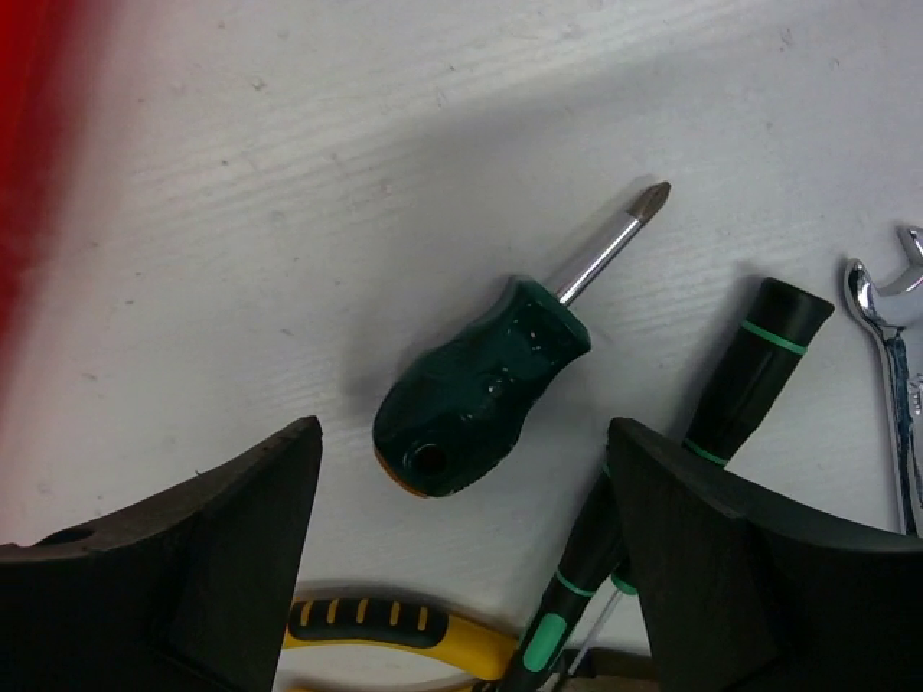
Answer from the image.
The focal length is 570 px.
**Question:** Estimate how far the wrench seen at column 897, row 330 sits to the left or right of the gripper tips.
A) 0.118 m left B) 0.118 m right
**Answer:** B

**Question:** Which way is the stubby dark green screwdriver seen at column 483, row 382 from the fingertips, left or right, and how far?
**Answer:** 0.006 m right.

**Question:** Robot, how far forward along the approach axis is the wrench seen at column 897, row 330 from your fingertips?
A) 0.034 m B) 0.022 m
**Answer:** B

